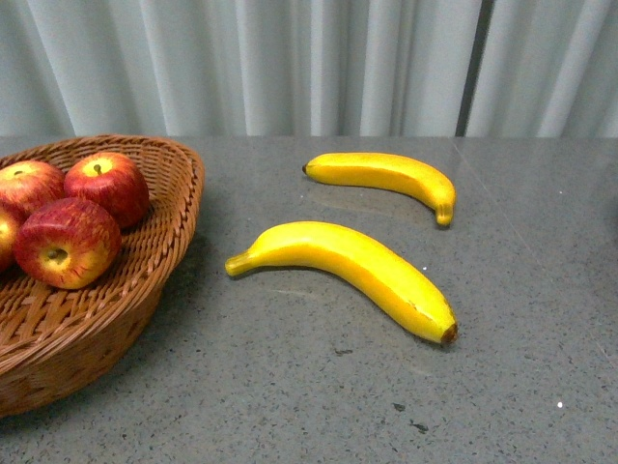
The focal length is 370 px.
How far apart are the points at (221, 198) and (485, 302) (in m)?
0.309
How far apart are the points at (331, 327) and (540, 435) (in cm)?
14.6
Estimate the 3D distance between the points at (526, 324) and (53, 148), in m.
0.499
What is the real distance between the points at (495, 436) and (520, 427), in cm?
1.8
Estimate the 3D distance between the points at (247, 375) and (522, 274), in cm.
26.0
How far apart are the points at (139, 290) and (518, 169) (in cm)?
51.4
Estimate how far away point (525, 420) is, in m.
0.231
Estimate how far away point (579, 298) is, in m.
0.319
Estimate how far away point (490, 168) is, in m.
0.529
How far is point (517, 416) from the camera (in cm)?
23.3
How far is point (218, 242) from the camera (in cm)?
38.6
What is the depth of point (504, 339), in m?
0.282
